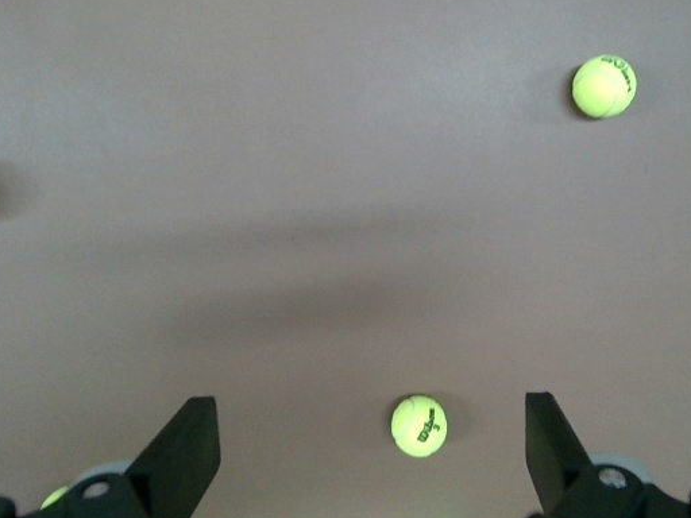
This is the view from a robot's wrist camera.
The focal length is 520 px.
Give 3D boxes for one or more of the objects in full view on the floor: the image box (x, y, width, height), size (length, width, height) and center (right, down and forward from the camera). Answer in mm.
1. yellow tennis ball: [572, 54, 65, 65], [65, 60, 63], [280, -189, 538] mm
2. yellow tennis ball: [391, 395, 56, 62], [64, 61, 61], [91, 199, 658] mm

